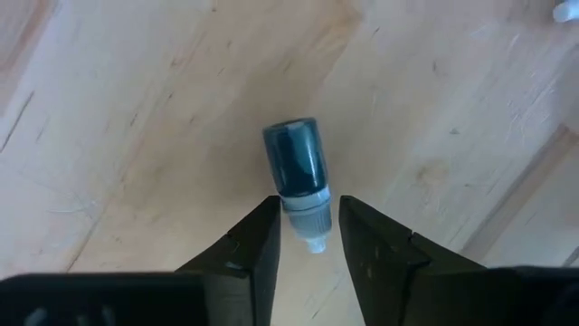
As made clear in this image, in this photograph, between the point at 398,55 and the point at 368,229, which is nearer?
the point at 368,229

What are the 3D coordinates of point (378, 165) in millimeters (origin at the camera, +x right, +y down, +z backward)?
(35, 1, -114)

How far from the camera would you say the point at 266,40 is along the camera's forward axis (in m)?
0.103

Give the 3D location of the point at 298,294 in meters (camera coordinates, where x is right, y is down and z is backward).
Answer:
(0.004, 0.055, -0.123)

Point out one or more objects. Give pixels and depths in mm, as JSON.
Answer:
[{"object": "blue bottle", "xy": [296, 162], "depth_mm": 97}]

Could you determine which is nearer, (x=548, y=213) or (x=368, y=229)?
(x=368, y=229)

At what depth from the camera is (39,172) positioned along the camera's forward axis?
10.8 centimetres

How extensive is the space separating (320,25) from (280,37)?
15mm

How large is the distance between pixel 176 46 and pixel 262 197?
0.062 meters

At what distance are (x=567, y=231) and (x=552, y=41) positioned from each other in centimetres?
7.8

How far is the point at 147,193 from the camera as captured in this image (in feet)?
0.366

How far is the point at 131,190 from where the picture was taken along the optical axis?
11.1 cm

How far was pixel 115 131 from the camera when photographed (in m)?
0.107

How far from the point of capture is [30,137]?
105mm

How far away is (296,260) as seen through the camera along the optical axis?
120mm

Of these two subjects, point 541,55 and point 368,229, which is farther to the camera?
point 541,55

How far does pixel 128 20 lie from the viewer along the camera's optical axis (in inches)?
3.92

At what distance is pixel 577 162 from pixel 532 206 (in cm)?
2.4
